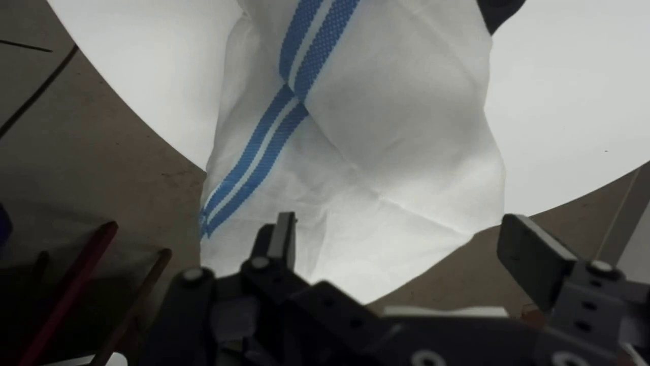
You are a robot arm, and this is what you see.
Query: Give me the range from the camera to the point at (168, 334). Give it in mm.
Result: 87 millimeters
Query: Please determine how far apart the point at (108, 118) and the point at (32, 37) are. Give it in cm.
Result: 26.2 centimeters
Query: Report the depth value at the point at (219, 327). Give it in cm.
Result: 11.1 centimeters
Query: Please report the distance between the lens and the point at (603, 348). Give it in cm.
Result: 7.8 centimeters
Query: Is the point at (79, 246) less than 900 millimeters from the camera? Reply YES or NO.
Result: NO
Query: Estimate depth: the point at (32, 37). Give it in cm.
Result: 97.3 centimeters
